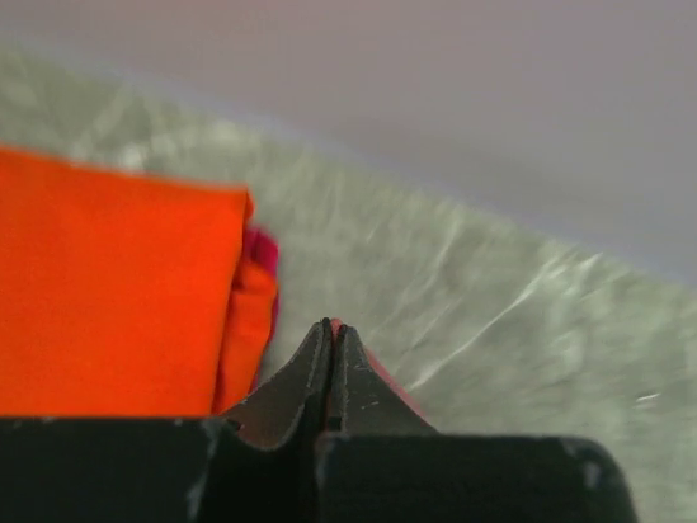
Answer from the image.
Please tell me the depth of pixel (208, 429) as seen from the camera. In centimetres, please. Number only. 3.5
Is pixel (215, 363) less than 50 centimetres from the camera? Yep.
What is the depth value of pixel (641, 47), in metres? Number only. 0.199
